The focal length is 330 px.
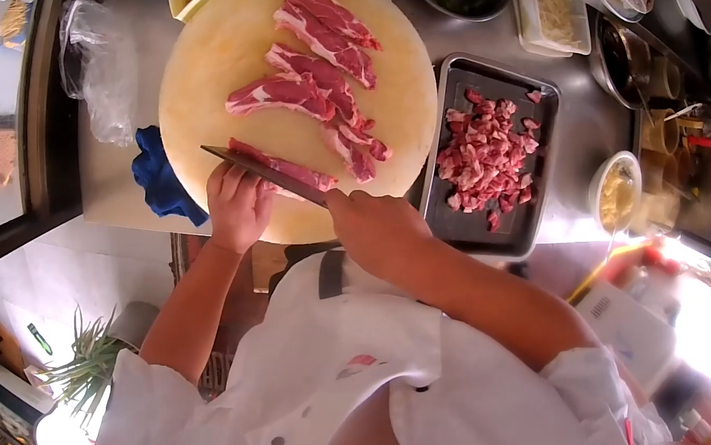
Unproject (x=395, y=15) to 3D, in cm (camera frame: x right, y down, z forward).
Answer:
(7.1, -33.5, 45.0)

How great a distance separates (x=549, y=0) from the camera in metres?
0.503

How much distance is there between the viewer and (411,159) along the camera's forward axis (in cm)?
53.5

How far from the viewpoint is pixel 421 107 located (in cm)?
50.8

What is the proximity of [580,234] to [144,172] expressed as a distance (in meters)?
1.026

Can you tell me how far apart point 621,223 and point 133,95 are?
1.187 meters

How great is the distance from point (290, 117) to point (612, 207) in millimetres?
796

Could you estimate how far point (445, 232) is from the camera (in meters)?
0.674

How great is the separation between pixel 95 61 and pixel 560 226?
1137 mm

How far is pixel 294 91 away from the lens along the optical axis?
0.452m

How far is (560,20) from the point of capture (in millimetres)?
521

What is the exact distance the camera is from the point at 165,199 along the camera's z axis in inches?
20.68

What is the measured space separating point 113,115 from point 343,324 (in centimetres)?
51.8

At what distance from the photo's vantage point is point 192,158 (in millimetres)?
480

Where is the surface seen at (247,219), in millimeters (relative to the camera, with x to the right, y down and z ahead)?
(-158, -2, 460)

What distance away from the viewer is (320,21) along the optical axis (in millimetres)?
434

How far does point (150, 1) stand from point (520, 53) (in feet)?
2.618

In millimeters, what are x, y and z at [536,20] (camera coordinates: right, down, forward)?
(366, -381, 470)
